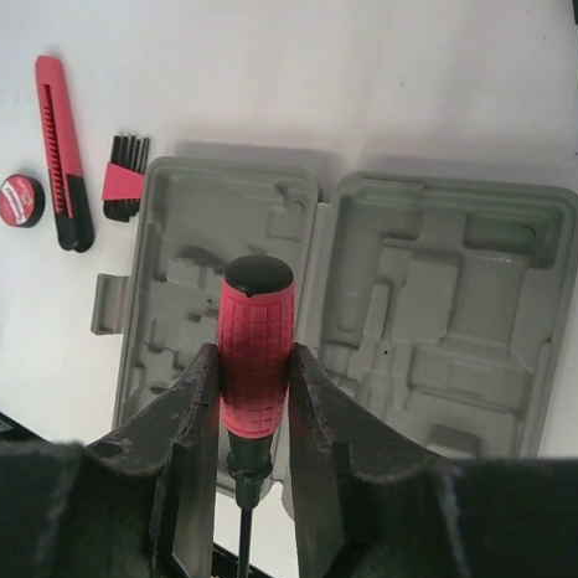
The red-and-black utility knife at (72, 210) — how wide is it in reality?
~2.5 centimeters

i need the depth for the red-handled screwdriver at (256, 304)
~12.4 centimeters

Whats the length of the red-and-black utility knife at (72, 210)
~15.7 centimeters

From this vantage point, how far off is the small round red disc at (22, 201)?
~38.6 centimeters

